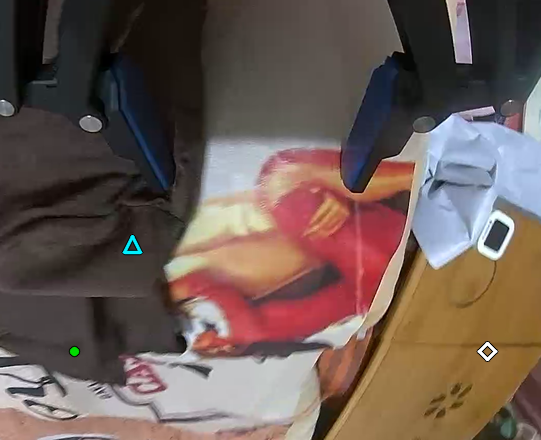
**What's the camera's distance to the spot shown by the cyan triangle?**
The spot shown by the cyan triangle sits about 0.120 m away.

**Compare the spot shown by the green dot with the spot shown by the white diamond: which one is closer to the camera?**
The spot shown by the green dot is nearer the lens.

